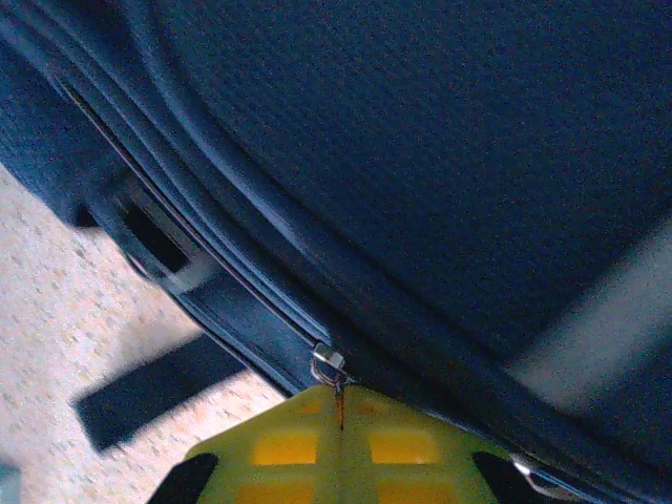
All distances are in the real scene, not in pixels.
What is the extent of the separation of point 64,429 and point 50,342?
4.3cm

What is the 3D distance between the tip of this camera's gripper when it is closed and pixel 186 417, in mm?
119

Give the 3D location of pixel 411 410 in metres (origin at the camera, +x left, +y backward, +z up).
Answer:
(-0.014, -0.077, -0.029)

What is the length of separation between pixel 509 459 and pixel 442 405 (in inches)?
0.99

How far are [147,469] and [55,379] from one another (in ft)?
0.209

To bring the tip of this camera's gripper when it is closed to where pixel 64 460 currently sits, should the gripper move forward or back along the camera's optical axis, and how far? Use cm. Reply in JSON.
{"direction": "forward", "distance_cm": 10.8}

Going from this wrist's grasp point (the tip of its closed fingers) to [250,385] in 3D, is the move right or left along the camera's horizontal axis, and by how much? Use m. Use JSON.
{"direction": "left", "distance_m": 0.038}

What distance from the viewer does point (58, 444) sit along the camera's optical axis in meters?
0.201

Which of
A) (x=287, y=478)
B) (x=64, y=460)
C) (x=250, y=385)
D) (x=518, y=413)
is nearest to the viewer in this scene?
(x=287, y=478)

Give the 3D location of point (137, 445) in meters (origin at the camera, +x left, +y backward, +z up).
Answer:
(0.093, -0.190, -0.088)

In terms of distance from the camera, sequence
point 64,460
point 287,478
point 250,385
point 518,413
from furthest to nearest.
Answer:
point 64,460 → point 250,385 → point 518,413 → point 287,478

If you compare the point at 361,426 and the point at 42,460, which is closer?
the point at 361,426

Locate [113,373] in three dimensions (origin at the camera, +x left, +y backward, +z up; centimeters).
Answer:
(10.4, -19.0, -5.5)

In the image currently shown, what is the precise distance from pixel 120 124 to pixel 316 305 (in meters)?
0.069

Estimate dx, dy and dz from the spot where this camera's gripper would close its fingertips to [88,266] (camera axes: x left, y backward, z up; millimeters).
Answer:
(117, -96, 30)

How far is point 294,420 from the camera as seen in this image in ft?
0.241

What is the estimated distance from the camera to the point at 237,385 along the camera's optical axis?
175 millimetres

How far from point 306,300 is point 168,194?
45 mm

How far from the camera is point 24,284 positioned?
0.199m

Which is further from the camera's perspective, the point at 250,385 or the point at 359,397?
the point at 250,385

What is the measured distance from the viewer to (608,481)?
0.251 ft

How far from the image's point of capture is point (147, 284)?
18.1cm

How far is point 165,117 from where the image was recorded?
9.5 centimetres

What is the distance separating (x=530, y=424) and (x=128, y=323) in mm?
171

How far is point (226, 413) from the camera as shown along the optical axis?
178 millimetres

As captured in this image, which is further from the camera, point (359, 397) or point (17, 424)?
point (17, 424)

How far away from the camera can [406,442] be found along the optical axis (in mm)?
71
